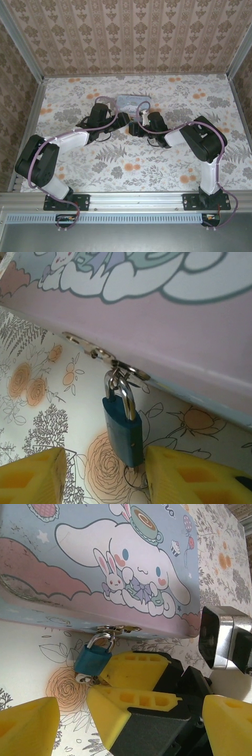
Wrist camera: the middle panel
Prompt: How much more forward travel do the fingers need to be level with the matt floral table cover @ (13, 384)?
Response: About 131 millimetres.

Prompt: The matt floral table cover @ (13, 384) sideways from the fingers: how far?
Response: 99 millimetres left, roughly.

